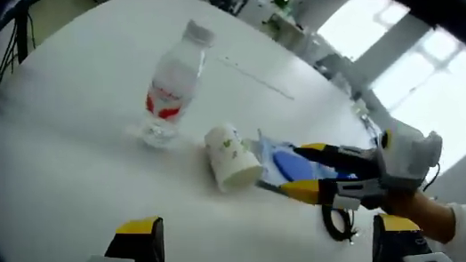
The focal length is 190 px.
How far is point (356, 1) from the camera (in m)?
3.094
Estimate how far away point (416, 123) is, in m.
1.838
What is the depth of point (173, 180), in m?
0.227
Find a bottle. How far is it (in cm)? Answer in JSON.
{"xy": [179, 67], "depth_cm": 15.7}
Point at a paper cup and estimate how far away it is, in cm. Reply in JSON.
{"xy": [237, 168], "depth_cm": 23.4}
